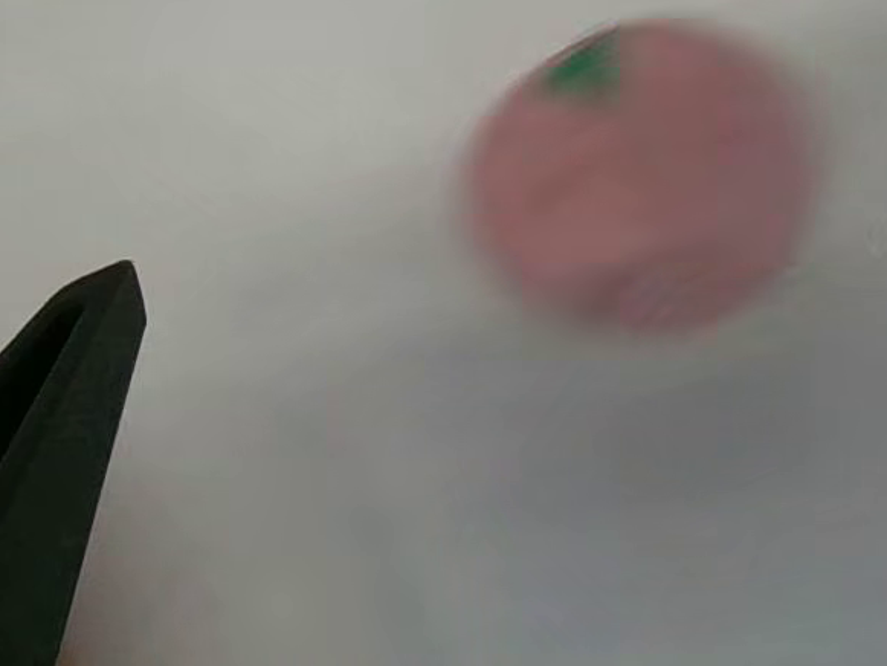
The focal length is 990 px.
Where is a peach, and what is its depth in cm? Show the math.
Pixel: (640, 174)
Opposite edges: (478, 127), (807, 221)
Apparent size = sqrt((807 - 478)^2 + (221 - 127)^2) = 342 px
True size ≈ 8.7 cm
Depth = focal length * true size / apparent size = 990 * 8.7 / 342 = 25.2 cm
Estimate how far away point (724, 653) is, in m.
0.275
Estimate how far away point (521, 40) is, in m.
0.249
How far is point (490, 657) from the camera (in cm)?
28.6
